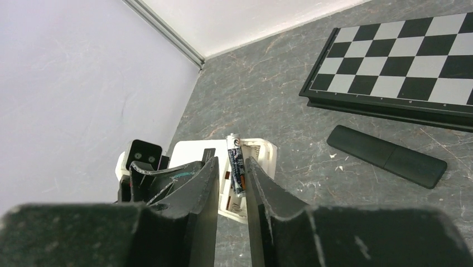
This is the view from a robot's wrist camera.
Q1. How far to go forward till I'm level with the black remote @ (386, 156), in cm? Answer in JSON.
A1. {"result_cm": 10.2}

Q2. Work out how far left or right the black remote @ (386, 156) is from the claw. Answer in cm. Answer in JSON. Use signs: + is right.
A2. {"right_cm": 20.8}

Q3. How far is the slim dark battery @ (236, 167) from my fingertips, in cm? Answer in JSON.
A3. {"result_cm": 0.8}

